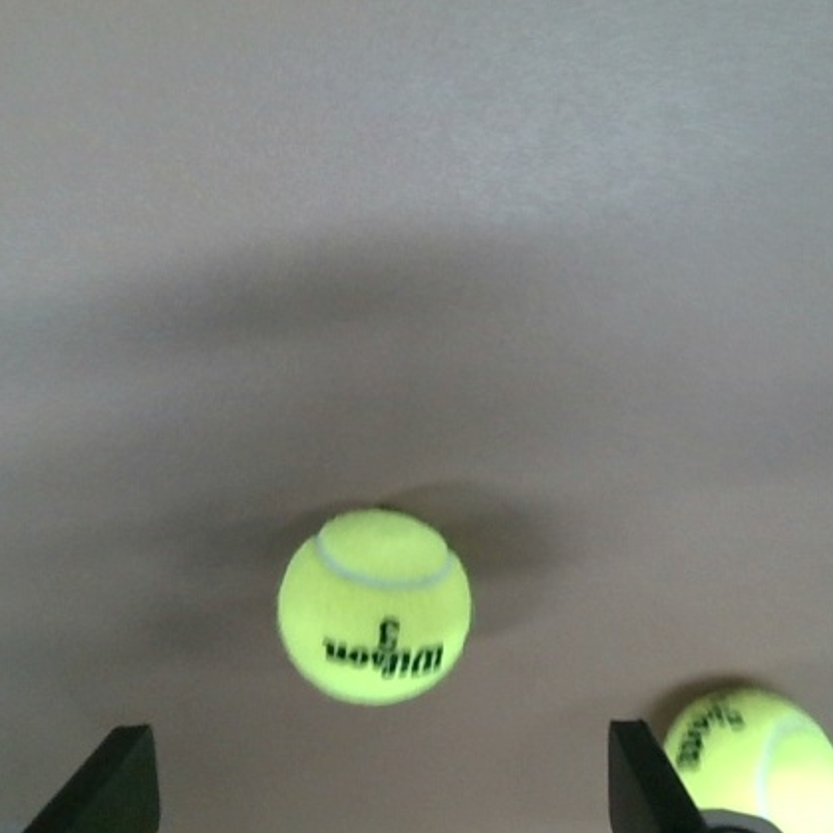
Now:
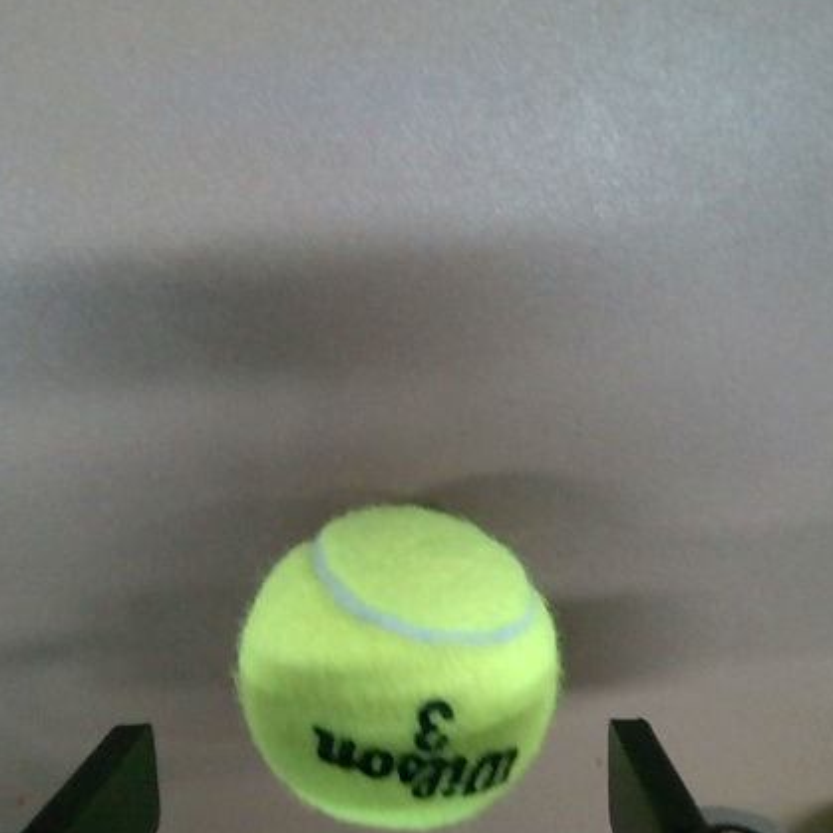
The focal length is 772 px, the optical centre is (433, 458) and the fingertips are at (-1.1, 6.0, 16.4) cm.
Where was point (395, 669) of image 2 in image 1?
[364, 604]
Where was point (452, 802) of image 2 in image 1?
[404, 680]
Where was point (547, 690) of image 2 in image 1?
[459, 614]
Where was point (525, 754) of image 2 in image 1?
[449, 652]
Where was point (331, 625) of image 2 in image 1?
[327, 581]
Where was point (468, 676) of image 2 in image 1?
[406, 606]
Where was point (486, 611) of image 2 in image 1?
[416, 568]
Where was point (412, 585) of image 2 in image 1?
[372, 557]
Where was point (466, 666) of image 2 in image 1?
[405, 600]
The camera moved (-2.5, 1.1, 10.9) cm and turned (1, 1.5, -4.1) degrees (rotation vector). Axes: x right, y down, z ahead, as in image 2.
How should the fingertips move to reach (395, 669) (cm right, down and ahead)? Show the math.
In image 1: (364, 604)
Lens distortion: small
Corrected for the turn = (364, 604) rotated by (-1, -1.5, 4.1) degrees = (332, 612)
Disparity in x = 332 - 395 = -63 px
Pixels from centre = 332 - 433 = -101 px
Depth = (focal length × move right - pixels from centre × move ahead) / disparity = (772 × (-2.5) - (-101) × 10.9) / (-63) = (-1930 - (-1100.9)) / (-63) = -829.1 / (-63) = 13.2 cm
Right of the camera = (x - centre x) × depth / focal length = (395 - 433) × 13.2 / 772 = -0.6 cm
Down from the camera = (y - centre y) × depth / focal length = (669 - 458) × 13.2 / 772 = 3.6 cm
Offset = (right, down, depth) - fingertips = (-0.6, 3.6, 13.2) - (-1.1, 6.0, 16.4) = (0.5, -2.4, -3.2) cm
Is that point where the fingertips would close? no
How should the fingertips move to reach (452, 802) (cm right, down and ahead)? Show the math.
In image 1: (404, 680)
Lens distortion: small
Corrected for the turn = (404, 680) rotated by (-1, -1.5, 4.1) degrees = (367, 692)
Disparity in y = 692 - 802 = -110 px
Pixels from centre = 692 - 458 = 234 px
Depth = (focal length × move down - pixels from centre × move ahead) / disparity = (772 × 1.1 - 234 × 10.9) / (-110) = (849.2 - 2550.6) / (-110) = -1701.4 / (-110) = 15.5 cm
Right of the camera = (x - centre x) × depth / focal length = (452 - 433) × 15.5 / 772 = 0.4 cm
Down from the camera = (y - centre y) × depth / focal length = (802 - 458) × 15.5 / 772 = 6.9 cm
Offset = (right, down, depth) - fingertips = (0.4, 6.9, 15.5) - (-1.1, 6.0, 16.4) = (1.5, 0.9, -0.9) cm
Is that point where the fingertips would close? yes
